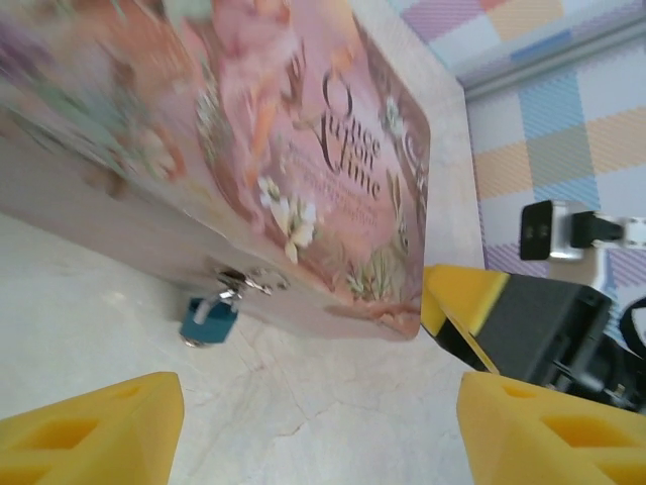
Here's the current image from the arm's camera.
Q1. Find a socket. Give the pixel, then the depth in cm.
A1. socket not found

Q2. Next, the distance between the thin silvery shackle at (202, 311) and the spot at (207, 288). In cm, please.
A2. ~2.0 centimetres

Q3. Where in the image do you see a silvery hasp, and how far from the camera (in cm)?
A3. (245, 281), 18.1 centimetres

